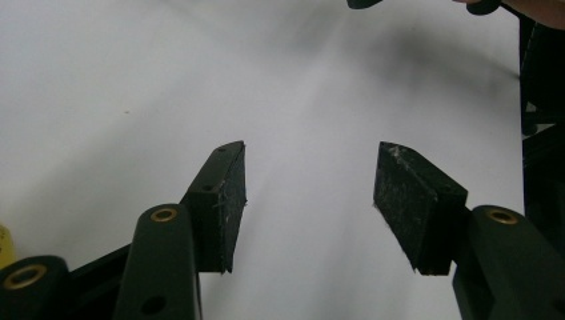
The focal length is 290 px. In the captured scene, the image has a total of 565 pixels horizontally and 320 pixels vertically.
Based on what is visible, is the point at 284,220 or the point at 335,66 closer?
the point at 284,220

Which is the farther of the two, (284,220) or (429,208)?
(284,220)

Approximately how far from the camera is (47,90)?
15.8 centimetres

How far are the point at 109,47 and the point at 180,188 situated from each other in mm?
105

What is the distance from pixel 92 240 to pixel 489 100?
336 mm

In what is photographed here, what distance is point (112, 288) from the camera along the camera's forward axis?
0.064 metres

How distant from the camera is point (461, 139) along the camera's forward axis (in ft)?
0.793

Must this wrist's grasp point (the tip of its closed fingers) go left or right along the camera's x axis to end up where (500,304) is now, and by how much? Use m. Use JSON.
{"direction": "right", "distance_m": 0.031}

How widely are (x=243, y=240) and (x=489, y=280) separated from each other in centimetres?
11.6

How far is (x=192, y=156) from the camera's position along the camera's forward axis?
166 millimetres

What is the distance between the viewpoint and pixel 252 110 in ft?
0.631

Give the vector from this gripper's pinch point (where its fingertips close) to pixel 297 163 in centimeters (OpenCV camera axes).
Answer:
(0.0, 0.0, 7.3)

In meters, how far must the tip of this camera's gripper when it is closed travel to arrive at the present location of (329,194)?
0.076

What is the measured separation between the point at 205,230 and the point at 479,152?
0.250 m

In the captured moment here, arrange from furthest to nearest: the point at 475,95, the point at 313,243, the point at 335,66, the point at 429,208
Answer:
the point at 475,95, the point at 335,66, the point at 313,243, the point at 429,208

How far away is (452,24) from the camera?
315mm

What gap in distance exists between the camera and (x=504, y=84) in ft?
0.968

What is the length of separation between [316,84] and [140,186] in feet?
0.461

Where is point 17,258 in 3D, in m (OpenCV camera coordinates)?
(-0.114, 0.042, 0.124)

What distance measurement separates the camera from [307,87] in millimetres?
215

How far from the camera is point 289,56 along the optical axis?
0.735ft

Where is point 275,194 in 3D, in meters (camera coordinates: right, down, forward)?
(-0.004, 0.020, 0.171)

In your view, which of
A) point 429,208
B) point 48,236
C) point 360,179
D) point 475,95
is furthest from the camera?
point 475,95

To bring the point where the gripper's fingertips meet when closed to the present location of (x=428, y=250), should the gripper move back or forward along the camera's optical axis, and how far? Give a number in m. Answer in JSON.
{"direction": "back", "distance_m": 0.035}

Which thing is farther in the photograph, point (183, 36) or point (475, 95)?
point (475, 95)

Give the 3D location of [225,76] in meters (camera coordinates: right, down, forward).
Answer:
(-0.039, -0.057, 0.198)

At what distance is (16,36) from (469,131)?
1.081 ft
